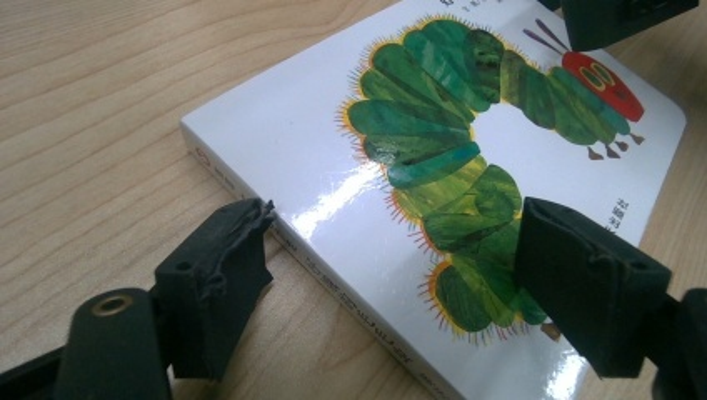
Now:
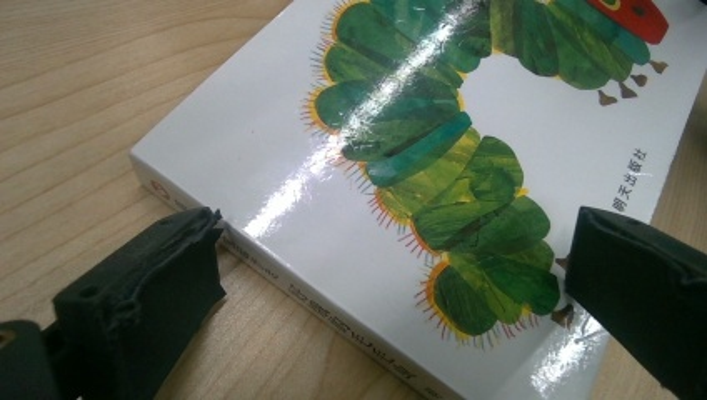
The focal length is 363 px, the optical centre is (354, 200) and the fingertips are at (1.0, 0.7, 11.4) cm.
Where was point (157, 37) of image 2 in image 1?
[187, 10]
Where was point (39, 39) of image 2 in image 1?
[83, 13]
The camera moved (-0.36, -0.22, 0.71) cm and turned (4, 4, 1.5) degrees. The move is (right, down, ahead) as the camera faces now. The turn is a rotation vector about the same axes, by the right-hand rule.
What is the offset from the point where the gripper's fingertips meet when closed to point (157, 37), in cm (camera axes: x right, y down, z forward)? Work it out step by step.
In image 1: (187, 10)
Lens distortion: small
Without the rotation = (187, 10) rotated by (-4, -4, -1.5) degrees = (157, 40)
Parallax in y = 40 - 37 = 3 px, too small to triangulate
Estimated depth: about 13.8 cm
Right of the camera: about -7.6 cm
Down from the camera: about -6.3 cm
From the fingertips = (right, down, depth) - fingertips = (-7.6, -6.3, 13.8) - (1.0, 0.7, 11.4) = (-8.6, -7.0, 2.4) cm
Between the fingers? no
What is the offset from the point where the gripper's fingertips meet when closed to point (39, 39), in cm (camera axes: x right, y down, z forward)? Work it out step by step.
In image 1: (83, 13)
Lens distortion: small
Without the rotation = (83, 13) rotated by (-4, -4, -1.5) degrees = (47, 42)
Parallax in x = 47 - 39 = 8 px, too small to triangulate
Estimated depth: about 12.2 cm
Right of the camera = (x - centre x) * depth / focal length = (39 - 354) * 12.2 / 363 = -10.6 cm
Down from the camera = (y - centre y) * depth / focal length = (39 - 200) * 12.2 / 363 = -5.4 cm
From the fingertips = (right, down, depth) - fingertips = (-10.6, -5.4, 12.2) - (1.0, 0.7, 11.4) = (-11.6, -6.1, 0.8) cm
Between the fingers? no
